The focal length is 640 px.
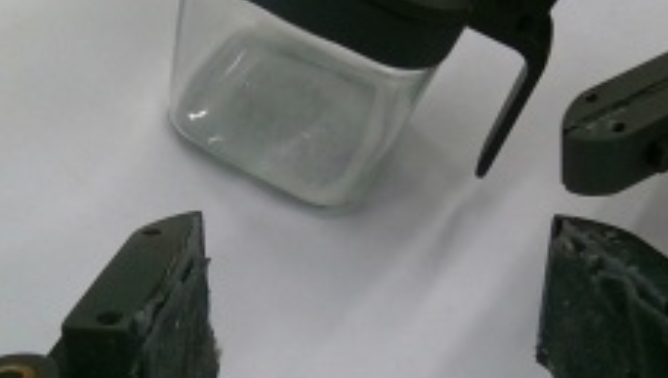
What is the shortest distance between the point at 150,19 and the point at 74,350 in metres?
0.194

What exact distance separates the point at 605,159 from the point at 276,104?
11.1 cm

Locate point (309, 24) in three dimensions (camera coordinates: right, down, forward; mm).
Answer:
(-6, -38, 154)

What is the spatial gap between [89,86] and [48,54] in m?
0.019

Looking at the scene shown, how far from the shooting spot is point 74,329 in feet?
0.229

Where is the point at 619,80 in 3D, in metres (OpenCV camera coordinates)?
(0.073, -0.027, 0.169)

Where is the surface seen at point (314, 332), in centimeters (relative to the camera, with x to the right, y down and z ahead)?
(-0.6, 4.3, 18.5)

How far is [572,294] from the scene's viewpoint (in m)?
0.094

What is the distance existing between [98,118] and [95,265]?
55 mm

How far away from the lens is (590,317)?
3.52 inches

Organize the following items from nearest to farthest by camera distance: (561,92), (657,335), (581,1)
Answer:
(657,335) → (561,92) → (581,1)

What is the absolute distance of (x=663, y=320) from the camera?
7.5 cm

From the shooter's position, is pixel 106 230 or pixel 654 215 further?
pixel 654 215

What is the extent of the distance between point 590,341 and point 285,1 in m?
0.103

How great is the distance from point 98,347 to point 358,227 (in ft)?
0.487

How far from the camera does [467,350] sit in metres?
0.198

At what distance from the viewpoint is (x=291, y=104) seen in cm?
22.6

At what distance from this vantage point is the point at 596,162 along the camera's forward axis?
16.0cm

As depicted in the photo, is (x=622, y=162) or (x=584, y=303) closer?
(x=584, y=303)

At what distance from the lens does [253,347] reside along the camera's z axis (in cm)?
17.6

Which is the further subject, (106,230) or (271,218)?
(271,218)

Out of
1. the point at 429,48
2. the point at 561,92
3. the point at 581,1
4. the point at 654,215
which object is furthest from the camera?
the point at 581,1

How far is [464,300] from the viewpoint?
20.9 centimetres
